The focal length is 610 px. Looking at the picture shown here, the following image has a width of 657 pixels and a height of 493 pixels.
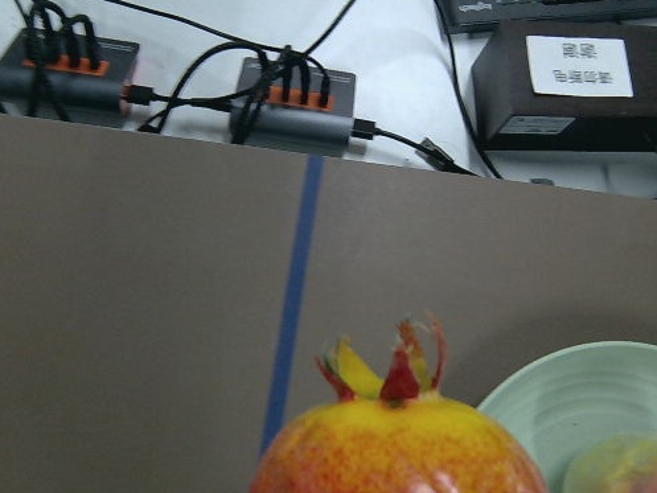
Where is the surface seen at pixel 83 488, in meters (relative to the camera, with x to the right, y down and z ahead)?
(-0.117, 0.116, 0.296)

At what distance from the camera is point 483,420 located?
5.66 inches

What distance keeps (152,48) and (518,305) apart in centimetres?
30.5

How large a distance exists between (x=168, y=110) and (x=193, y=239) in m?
0.123

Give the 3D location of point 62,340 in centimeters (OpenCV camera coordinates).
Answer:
(-13.3, 4.7, 30.9)

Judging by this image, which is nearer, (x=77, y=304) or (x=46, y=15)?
(x=77, y=304)

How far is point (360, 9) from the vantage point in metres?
0.470

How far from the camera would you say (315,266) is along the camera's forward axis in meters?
0.338

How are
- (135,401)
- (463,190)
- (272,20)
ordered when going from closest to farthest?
1. (135,401)
2. (463,190)
3. (272,20)

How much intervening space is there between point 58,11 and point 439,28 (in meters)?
0.276

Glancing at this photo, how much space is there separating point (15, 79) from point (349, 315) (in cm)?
26.3

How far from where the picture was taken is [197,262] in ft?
1.078

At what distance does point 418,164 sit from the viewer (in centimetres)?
42.8

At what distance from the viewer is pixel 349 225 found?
0.347 m

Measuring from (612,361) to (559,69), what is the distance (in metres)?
0.189

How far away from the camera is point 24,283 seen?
0.312 m

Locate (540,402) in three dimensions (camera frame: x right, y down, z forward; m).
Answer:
(0.116, 0.086, 0.335)

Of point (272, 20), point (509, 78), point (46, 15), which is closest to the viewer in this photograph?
point (509, 78)

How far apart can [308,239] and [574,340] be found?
0.166 m

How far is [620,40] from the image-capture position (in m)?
0.407

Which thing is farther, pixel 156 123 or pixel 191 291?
pixel 156 123

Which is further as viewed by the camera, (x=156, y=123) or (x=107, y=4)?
(x=107, y=4)

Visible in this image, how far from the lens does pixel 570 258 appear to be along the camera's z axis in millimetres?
366
